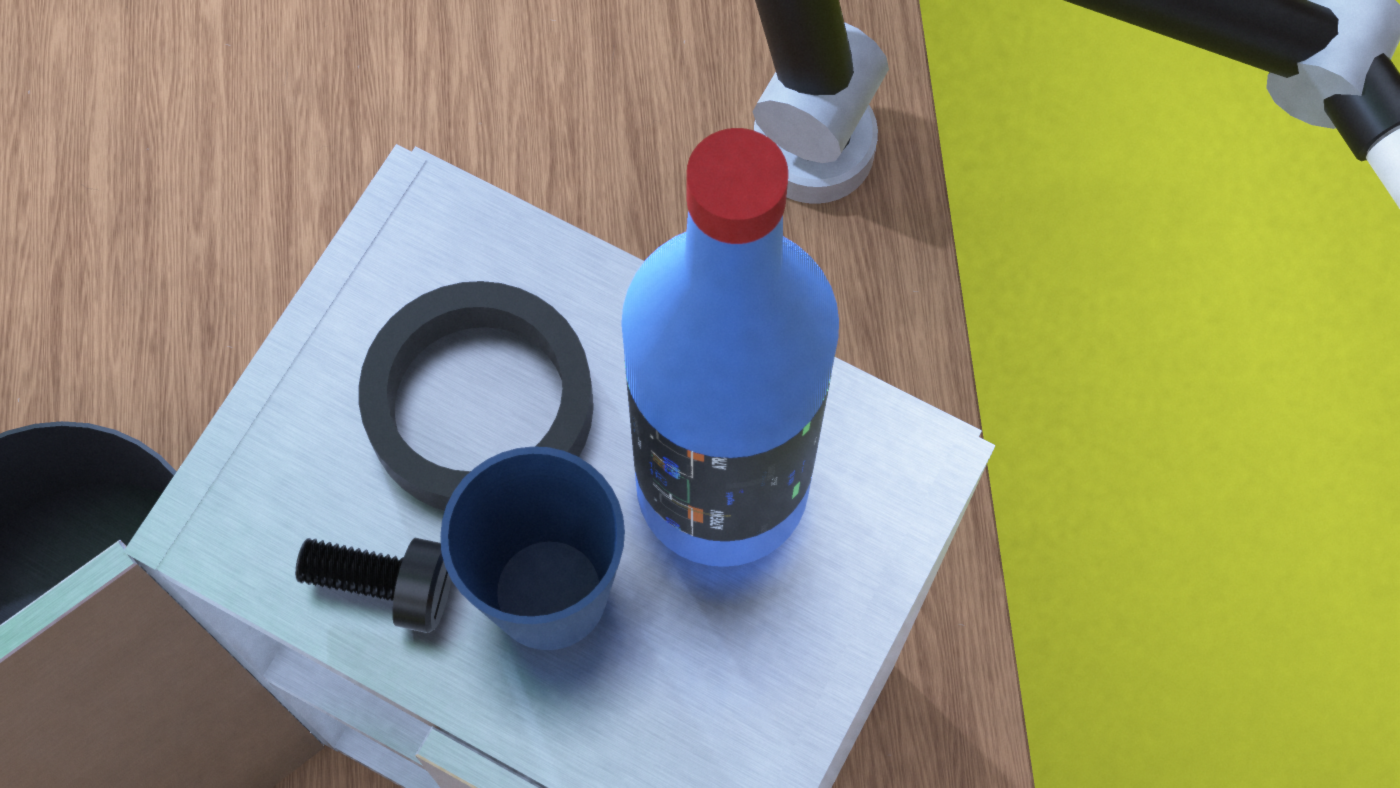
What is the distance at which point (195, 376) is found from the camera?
4.458 ft

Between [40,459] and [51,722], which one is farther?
[40,459]

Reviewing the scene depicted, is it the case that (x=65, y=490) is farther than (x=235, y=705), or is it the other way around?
(x=65, y=490)

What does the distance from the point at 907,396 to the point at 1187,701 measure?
139.6 centimetres

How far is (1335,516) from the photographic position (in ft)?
7.279

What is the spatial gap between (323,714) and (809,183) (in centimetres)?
49.9

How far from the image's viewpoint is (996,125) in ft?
7.841

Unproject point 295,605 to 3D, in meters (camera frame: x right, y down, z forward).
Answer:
(-0.173, 0.091, 0.832)

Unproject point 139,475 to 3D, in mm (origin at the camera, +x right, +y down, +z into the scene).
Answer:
(-376, 55, 1300)

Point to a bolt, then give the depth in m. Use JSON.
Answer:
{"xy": [383, 578], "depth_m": 0.809}

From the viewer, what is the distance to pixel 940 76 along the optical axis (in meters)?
2.413

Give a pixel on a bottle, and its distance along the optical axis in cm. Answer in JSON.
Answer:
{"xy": [728, 361], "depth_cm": 64.1}

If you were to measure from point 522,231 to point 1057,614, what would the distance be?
141.0 centimetres

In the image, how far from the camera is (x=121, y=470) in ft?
4.264

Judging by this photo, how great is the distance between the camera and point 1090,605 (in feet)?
7.157

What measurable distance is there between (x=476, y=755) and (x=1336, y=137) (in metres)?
1.862

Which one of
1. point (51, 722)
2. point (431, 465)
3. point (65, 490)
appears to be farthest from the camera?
point (65, 490)

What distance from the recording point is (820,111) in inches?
51.04

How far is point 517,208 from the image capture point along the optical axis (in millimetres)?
897
